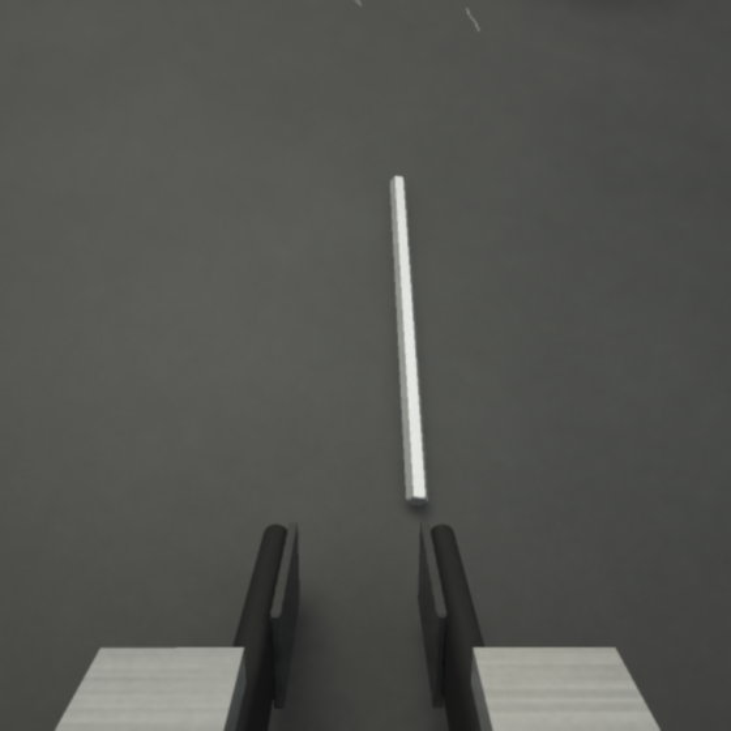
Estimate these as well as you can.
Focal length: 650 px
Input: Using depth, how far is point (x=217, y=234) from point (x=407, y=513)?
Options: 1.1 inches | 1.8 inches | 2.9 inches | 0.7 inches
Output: 2.9 inches
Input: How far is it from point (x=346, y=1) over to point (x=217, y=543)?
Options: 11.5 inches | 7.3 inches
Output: 7.3 inches
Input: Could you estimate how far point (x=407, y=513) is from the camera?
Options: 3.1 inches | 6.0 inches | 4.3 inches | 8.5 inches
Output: 4.3 inches
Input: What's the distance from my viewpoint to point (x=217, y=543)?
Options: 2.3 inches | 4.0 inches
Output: 4.0 inches
